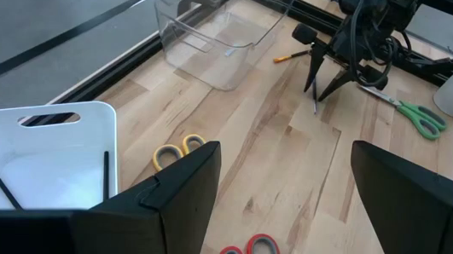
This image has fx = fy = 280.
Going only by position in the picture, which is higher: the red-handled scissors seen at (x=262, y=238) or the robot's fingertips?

the robot's fingertips

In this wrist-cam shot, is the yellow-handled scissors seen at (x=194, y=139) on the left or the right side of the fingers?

left

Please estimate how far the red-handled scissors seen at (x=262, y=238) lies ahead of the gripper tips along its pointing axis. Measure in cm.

16.0 centimeters

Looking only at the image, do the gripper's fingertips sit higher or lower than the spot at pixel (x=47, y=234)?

higher

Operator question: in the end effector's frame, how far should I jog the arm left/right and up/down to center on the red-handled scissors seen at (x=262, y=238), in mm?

left 12 millimeters, down 211 millimeters

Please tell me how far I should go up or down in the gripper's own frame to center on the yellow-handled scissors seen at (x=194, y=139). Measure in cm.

down 12.8 centimeters

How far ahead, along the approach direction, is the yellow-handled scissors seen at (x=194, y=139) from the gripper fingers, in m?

0.258 meters

